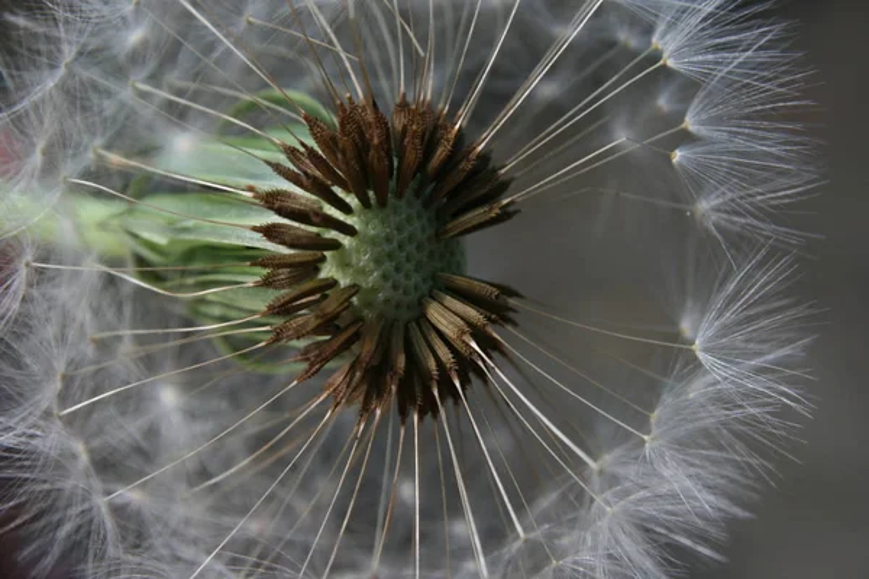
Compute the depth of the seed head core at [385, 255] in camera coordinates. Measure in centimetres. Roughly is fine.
6 centimeters
